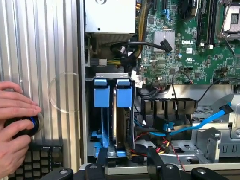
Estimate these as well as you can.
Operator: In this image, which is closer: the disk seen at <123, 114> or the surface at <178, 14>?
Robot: the disk seen at <123, 114>
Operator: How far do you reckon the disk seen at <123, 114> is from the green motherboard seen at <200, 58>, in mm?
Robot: 246 millimetres
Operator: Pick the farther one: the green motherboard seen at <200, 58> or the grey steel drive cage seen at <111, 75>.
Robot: the green motherboard
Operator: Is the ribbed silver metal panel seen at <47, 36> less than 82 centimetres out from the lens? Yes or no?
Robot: yes
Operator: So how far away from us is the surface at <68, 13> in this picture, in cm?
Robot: 36.2 centimetres
